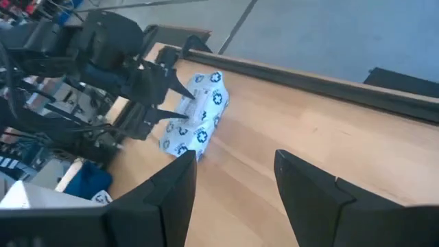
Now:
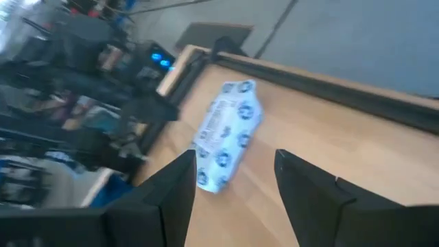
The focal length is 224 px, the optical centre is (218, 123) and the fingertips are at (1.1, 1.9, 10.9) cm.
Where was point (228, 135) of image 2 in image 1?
[206, 117]
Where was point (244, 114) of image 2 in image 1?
[218, 100]
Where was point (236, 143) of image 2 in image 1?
[213, 123]
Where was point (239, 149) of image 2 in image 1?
[212, 125]
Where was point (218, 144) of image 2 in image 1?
[197, 125]
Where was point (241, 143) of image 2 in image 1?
[214, 120]
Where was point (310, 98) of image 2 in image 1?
[270, 84]
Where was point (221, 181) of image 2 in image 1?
[200, 154]
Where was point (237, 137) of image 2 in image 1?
[213, 119]
